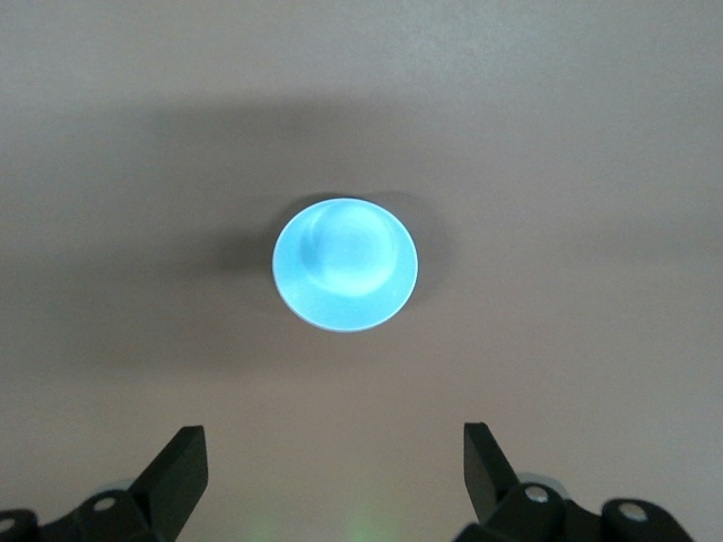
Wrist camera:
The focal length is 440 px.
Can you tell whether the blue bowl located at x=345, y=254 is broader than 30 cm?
No.
